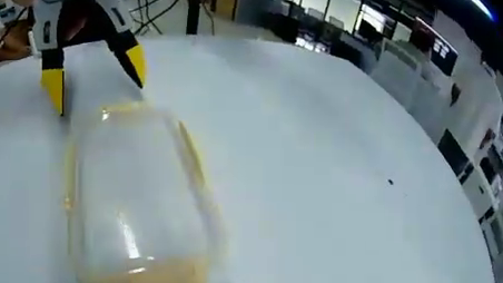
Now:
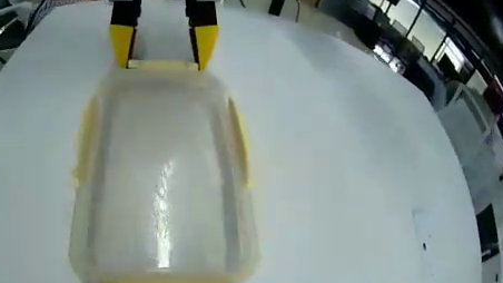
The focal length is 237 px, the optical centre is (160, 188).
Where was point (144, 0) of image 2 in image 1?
[67, 49]
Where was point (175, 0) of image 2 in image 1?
[96, 43]
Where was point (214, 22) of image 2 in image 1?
[136, 44]
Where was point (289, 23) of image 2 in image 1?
[207, 38]
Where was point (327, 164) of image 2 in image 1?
[271, 143]
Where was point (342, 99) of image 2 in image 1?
[270, 88]
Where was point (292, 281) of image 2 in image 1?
[273, 251]
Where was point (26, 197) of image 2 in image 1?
out of view
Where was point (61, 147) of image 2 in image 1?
[19, 189]
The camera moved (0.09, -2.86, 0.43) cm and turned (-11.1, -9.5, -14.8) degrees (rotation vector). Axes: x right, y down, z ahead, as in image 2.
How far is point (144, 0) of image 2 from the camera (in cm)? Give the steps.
Match in image 1: (67, 49)
Lens distortion: too large to triangulate
Estimated depth ~ 35.4 cm
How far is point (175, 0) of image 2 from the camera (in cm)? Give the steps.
Match in image 1: (96, 43)
Lens distortion: too large to triangulate
Estimated depth ~ 35.8 cm
